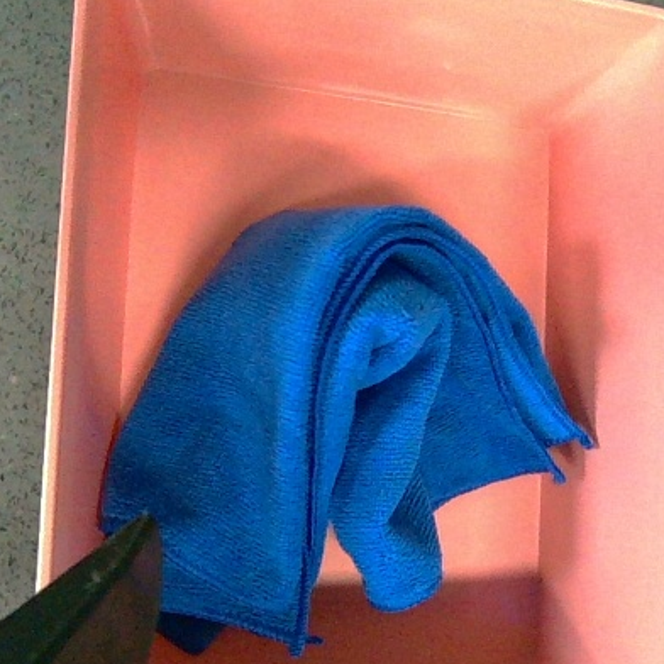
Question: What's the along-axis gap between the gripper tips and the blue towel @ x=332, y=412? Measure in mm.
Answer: Still 152 mm.

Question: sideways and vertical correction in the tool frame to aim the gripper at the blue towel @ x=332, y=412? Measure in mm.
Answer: The gripper should go 22 mm left and 74 mm down.

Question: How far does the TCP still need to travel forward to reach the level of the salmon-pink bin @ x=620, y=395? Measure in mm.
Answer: Looks like 194 mm.

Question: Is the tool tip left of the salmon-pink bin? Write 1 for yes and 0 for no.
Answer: 1

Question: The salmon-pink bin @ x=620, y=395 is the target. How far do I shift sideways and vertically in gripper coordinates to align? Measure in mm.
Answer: It's 110 mm right and 91 mm down.

